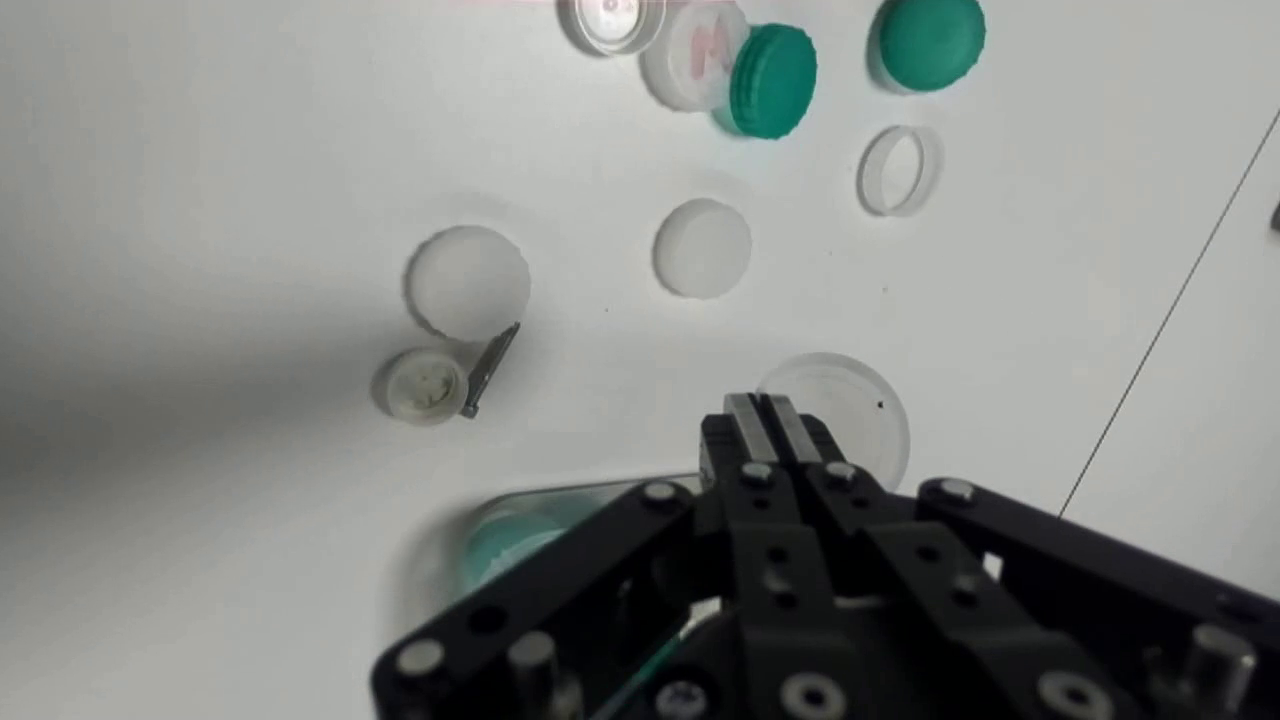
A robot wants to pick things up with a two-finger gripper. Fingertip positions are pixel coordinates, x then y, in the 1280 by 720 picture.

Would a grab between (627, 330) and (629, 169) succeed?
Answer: No

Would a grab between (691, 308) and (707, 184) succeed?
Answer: Yes

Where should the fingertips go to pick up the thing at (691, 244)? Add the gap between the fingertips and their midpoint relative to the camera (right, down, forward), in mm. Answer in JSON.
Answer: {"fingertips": [[634, 284], [761, 225]], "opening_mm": 62, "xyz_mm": [28, -43, 277]}

